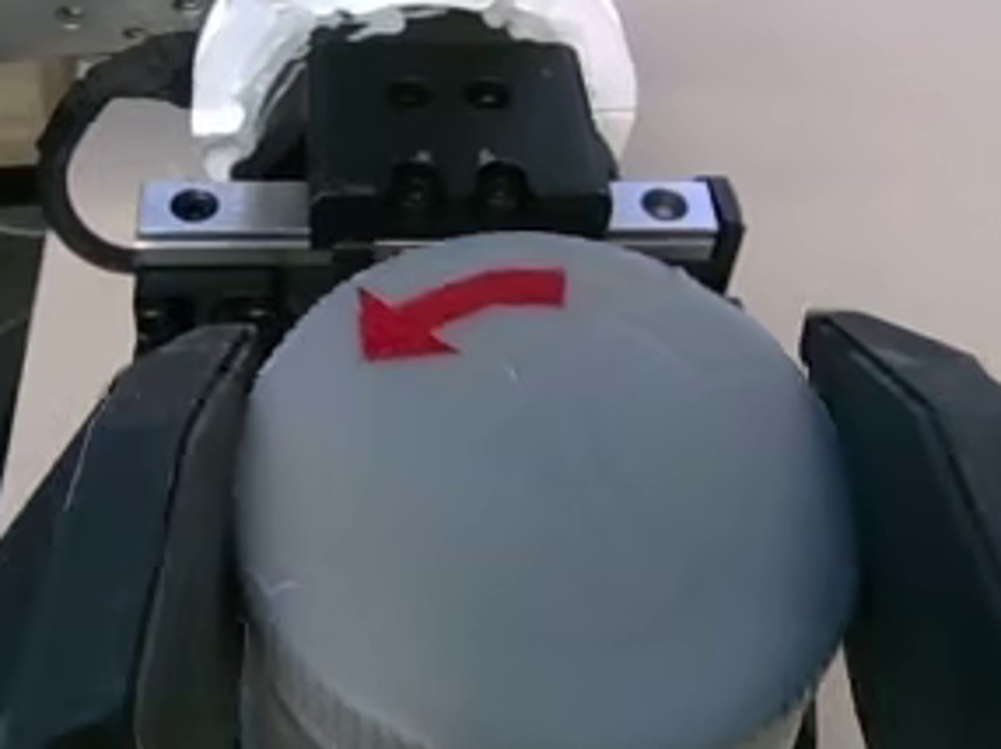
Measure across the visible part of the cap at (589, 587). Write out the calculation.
True size ≈ 4.6 cm
Edges: (239, 563), (847, 605)
Size in the image = √((847 - 239)² + (605 - 563)²) = 609 px
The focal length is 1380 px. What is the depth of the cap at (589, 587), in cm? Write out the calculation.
Depth = focal length · true size / size in the image = 1380 · 4.6 / 609 = 10.4 cm
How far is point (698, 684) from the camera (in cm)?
9.9
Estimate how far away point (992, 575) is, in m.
0.087
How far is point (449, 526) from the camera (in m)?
0.104
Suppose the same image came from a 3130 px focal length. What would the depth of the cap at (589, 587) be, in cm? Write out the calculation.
Depth = focal length · true size / size in the image = 3130 · 4.6 / 609 = 23.6 cm
